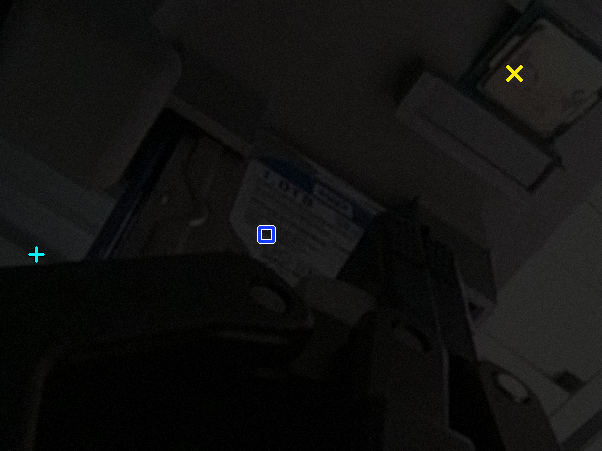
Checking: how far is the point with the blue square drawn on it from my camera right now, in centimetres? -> 25.8
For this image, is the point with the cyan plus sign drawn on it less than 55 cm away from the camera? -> Yes.
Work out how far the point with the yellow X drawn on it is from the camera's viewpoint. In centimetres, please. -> 29.5
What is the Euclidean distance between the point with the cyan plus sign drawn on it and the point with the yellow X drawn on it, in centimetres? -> 18.7
